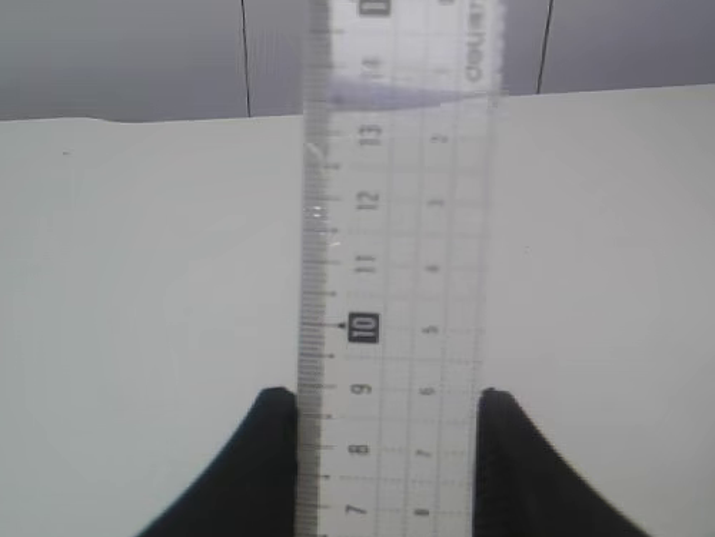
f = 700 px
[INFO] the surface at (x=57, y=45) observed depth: 77.3 cm
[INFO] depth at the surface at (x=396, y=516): 11.8 cm
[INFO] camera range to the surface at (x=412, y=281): 11.0 cm
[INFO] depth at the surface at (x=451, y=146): 10.7 cm
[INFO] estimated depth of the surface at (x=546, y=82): 94.4 cm
